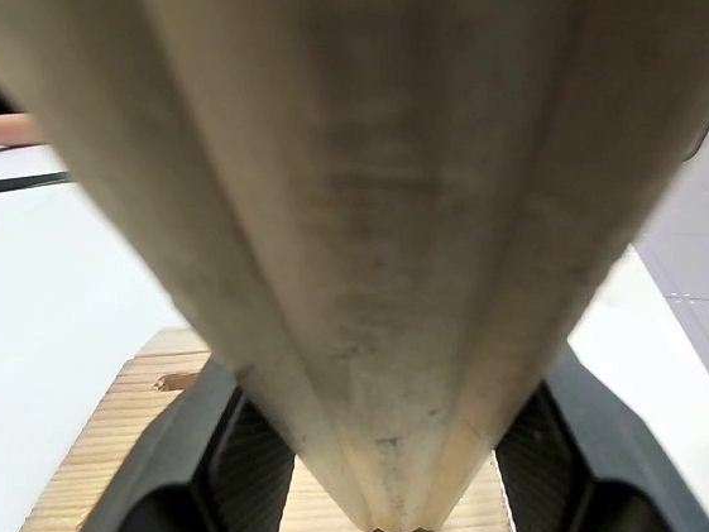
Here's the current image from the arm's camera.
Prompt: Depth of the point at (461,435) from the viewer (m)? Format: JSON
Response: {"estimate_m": 0.063}

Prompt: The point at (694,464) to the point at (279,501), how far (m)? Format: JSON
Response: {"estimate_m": 0.241}

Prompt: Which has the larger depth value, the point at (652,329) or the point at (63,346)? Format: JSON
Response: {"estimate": "point at (63,346)"}

